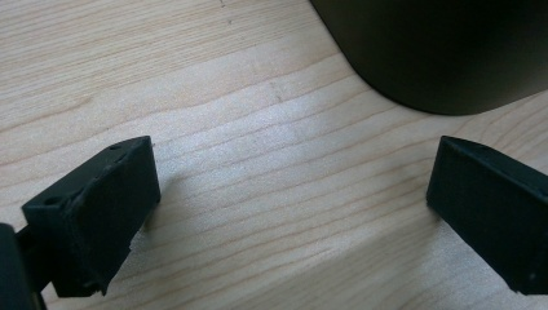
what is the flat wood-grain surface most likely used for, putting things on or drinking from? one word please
placing
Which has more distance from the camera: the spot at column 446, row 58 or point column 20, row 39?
Point column 20, row 39.
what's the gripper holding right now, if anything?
nothing, it's empty
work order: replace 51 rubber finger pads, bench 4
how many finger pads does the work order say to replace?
51 finger pads
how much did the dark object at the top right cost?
i can't tell its price from a photo.
